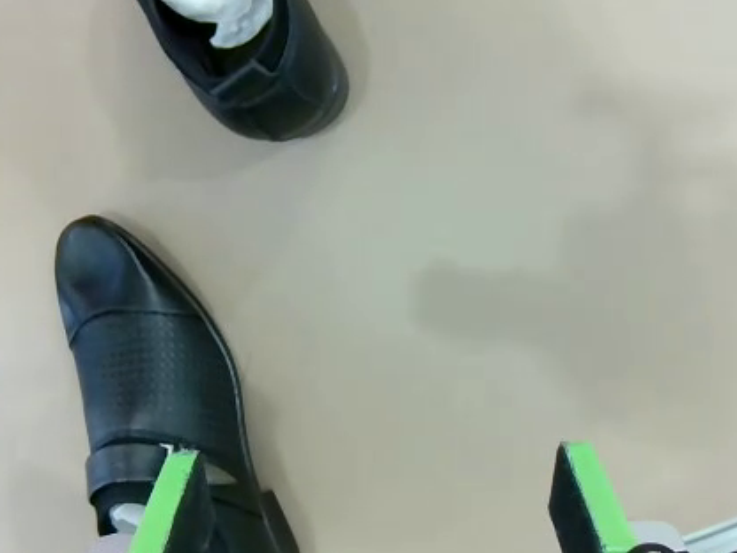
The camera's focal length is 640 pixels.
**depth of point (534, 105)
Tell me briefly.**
Approximately 0.323 metres.

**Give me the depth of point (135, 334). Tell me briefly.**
Approximately 0.345 metres.

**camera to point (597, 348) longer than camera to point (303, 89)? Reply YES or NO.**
YES

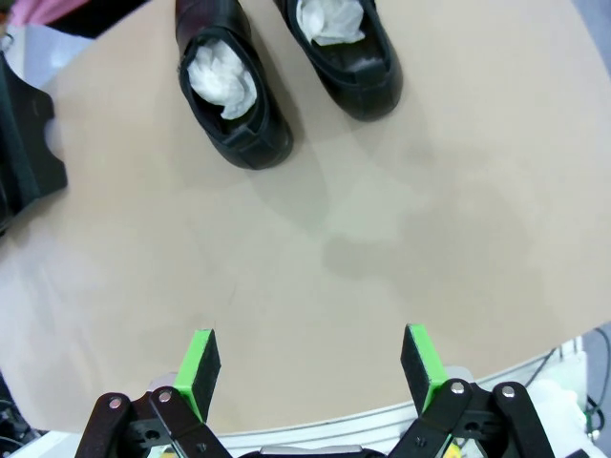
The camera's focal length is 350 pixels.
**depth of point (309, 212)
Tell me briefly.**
Approximately 0.357 metres.

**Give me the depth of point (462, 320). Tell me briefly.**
Approximately 0.337 metres.

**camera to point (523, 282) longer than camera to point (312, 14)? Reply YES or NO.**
YES

